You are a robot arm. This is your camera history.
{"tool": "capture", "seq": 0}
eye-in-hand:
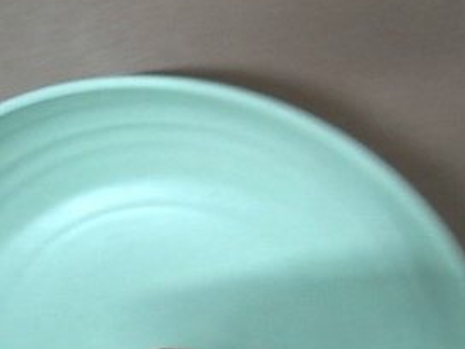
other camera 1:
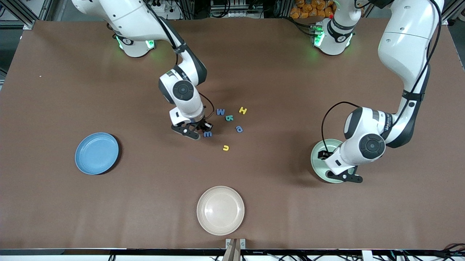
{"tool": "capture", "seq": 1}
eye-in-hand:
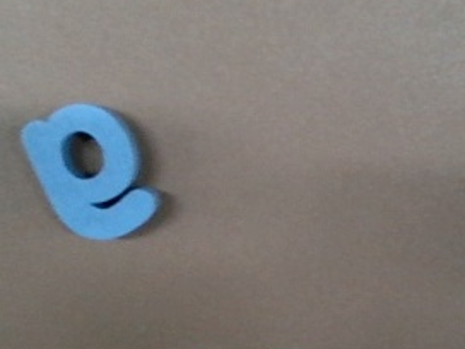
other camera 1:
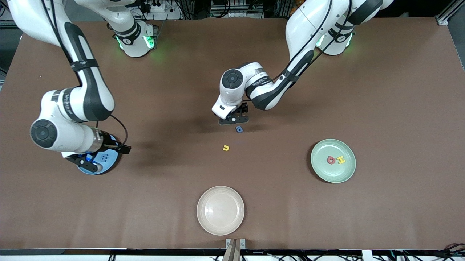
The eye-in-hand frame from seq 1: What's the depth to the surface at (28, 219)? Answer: About 16.6 cm.
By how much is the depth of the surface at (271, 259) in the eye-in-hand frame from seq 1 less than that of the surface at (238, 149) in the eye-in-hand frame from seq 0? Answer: 2.6 cm.
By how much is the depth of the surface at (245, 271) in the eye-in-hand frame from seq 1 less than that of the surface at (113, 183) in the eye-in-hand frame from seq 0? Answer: 3.6 cm.
